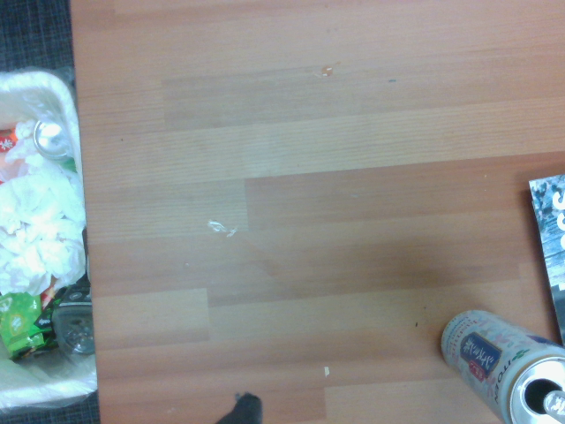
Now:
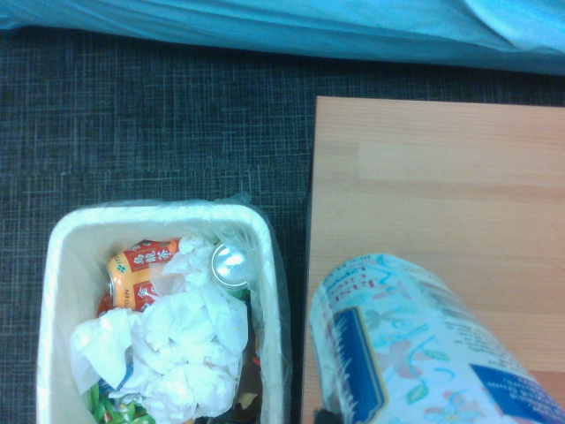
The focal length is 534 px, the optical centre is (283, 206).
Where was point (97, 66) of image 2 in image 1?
out of view
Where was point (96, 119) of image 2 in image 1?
out of view
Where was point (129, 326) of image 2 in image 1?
out of view
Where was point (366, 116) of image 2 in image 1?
out of view
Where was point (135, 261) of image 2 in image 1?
out of view
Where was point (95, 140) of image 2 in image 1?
out of view
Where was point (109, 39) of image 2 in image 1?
out of view
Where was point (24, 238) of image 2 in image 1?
out of view
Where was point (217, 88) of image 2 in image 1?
out of view
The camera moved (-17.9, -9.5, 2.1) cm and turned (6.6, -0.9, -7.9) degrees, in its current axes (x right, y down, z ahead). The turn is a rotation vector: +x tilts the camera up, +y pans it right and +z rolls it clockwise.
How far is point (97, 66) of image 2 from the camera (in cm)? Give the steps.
In image 1: out of view, so can't triangulate
Depth by eye ≈ 92.7 cm
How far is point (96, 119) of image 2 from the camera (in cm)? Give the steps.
In image 1: out of view, so can't triangulate
Depth by eye ≈ 91.2 cm
